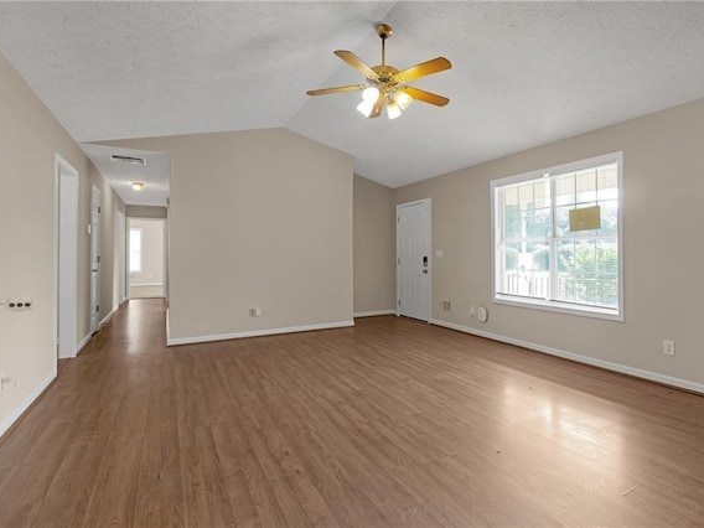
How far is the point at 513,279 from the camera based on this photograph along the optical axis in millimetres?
4922

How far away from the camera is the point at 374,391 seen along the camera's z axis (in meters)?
3.24

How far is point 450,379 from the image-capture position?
349cm

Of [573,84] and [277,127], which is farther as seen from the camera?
[277,127]

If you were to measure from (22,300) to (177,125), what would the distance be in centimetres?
254

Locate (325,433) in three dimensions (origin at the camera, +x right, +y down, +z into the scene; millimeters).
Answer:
(-172, 1127, 2500)

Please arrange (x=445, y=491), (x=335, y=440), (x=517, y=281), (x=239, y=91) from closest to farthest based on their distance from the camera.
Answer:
(x=445, y=491), (x=335, y=440), (x=239, y=91), (x=517, y=281)

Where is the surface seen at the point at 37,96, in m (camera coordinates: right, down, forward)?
(-2.54, -1.36, 3.15)

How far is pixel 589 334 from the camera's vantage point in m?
3.86

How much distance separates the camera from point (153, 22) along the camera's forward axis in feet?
8.37

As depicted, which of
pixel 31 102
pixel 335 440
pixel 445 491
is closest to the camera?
pixel 445 491

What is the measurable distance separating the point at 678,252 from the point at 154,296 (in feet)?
39.0

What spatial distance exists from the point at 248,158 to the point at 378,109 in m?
2.78

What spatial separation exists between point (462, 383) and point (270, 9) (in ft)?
11.0

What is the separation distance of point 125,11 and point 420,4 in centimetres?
195

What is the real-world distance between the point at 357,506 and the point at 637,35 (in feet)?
11.2

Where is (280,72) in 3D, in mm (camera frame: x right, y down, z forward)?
(-675, -1836, 3620)

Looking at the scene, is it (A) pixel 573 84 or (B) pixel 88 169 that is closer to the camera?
(A) pixel 573 84

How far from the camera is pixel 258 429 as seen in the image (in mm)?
2574

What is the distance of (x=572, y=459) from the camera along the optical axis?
2.10 meters

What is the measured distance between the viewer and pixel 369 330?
584 cm

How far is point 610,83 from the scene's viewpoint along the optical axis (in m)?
3.03

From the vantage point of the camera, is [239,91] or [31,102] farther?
[239,91]
